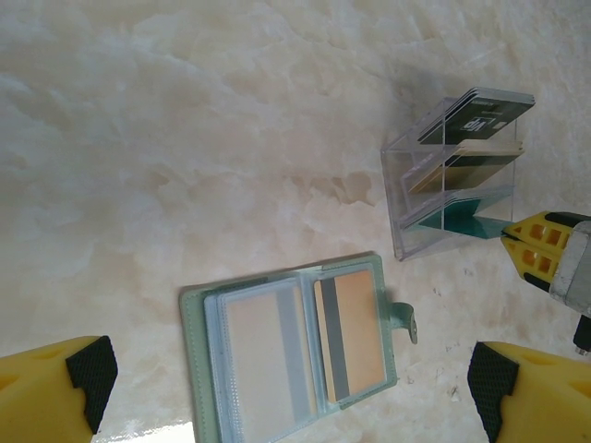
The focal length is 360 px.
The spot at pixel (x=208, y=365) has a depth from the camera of 8.4in.
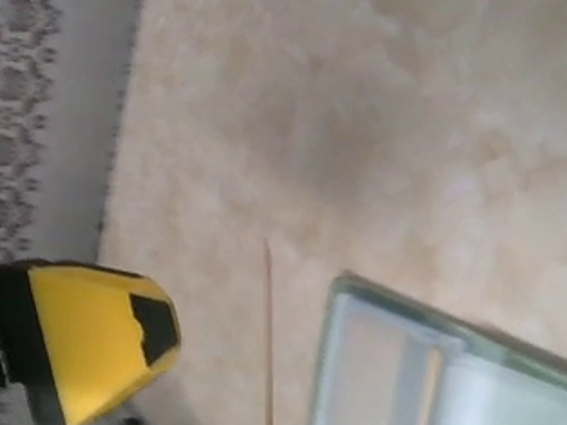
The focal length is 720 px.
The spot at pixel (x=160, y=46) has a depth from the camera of 20.5in.
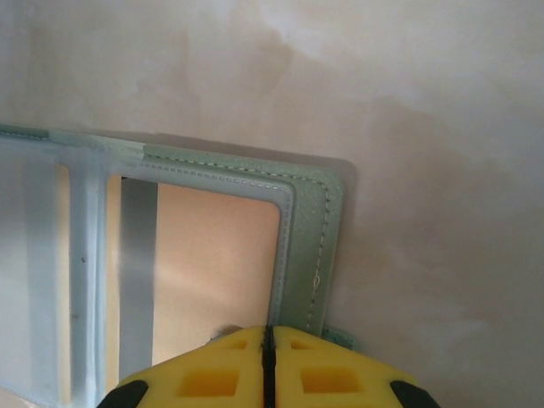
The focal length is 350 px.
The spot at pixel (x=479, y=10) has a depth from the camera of 2.8in.
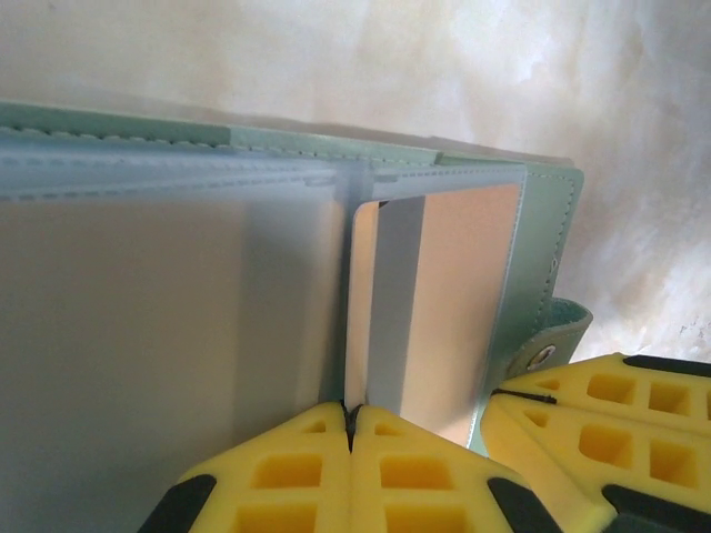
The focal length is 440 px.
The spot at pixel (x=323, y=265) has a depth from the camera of 3.3in.
